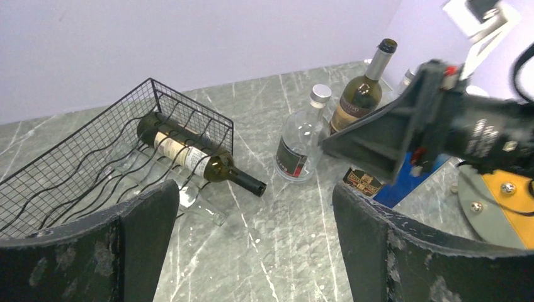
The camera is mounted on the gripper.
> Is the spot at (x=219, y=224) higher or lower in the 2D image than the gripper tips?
The spot at (x=219, y=224) is lower in the 2D image.
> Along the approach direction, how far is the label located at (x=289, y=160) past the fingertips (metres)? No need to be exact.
0.25 metres ahead.
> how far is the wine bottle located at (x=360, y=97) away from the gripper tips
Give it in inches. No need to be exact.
My estimate: 17 inches.
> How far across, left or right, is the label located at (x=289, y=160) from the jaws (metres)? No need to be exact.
Estimate: 0.05 metres to the right.
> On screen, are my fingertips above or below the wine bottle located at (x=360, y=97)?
The fingertips appear below the wine bottle located at (x=360, y=97) in the image.
